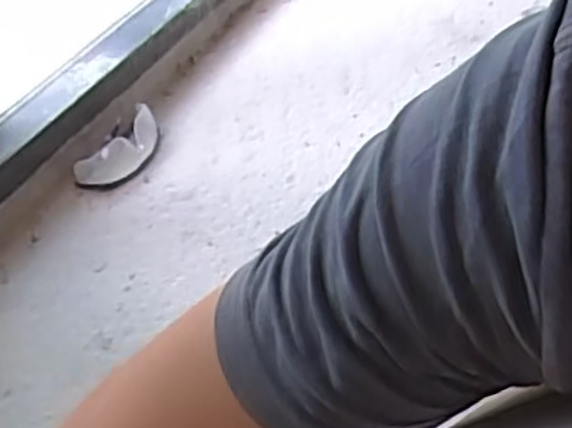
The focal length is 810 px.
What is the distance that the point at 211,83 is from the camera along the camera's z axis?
1182 mm

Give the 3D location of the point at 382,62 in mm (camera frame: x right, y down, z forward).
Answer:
(148, -232, 1240)

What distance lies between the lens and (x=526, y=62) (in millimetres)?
224

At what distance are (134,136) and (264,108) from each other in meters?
0.188

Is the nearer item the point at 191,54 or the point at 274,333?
the point at 274,333

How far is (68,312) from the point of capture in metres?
0.860

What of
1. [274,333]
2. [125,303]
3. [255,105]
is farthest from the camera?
[255,105]

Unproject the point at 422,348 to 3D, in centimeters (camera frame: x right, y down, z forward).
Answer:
(4.2, 4.1, 24.7)

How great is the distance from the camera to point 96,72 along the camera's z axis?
3.428 ft

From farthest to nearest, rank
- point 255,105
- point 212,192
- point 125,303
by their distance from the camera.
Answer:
point 255,105
point 212,192
point 125,303

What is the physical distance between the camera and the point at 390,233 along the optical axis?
9.65 inches

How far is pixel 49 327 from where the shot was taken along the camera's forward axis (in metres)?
0.844

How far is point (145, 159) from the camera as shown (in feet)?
3.421

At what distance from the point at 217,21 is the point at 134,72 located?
210mm

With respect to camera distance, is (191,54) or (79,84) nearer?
(79,84)

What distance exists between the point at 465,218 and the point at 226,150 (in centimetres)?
85.0

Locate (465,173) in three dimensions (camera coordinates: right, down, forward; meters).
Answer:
(0.050, -0.011, 0.225)

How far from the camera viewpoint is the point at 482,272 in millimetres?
228

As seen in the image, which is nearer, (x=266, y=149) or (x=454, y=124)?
(x=454, y=124)

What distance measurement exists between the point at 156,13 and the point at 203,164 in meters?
0.273

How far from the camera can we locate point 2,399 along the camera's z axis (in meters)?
0.784

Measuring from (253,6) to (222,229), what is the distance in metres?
0.505

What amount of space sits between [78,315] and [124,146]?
9.97 inches
